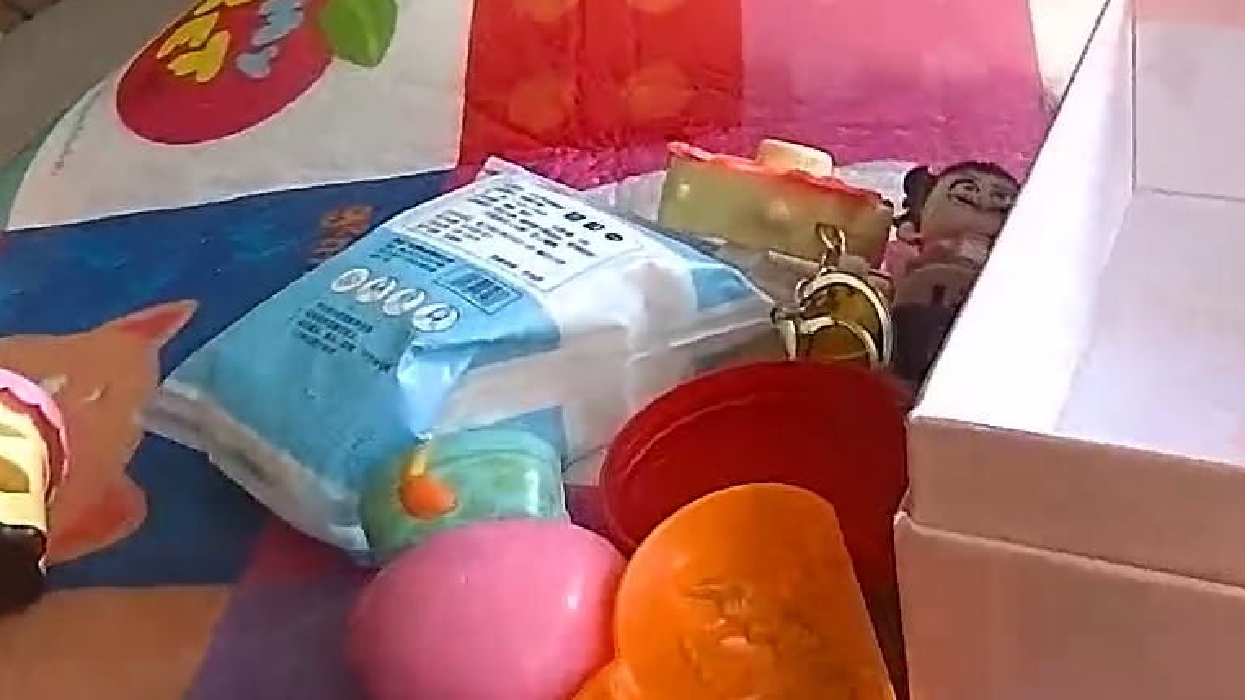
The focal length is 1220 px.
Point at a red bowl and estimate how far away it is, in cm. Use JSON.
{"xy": [748, 434], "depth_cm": 24.2}
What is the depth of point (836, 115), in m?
0.387
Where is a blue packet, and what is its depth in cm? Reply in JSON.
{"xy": [470, 320], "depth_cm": 23.6}
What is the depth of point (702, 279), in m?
0.265
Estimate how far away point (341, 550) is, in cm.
25.4
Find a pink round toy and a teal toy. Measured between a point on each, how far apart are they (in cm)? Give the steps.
Pink round toy: pixel (477, 624), depth ≈ 18.8 cm
Teal toy: pixel (470, 491), depth ≈ 20.7 cm
Difference across the image ≈ 2.1 cm
Depth difference = 20.7 − 18.8 = 1.9 cm
Straight-line distance = √(difference across the image² + depth difference²) = √(2.1² + 1.9²) = 2.8 cm
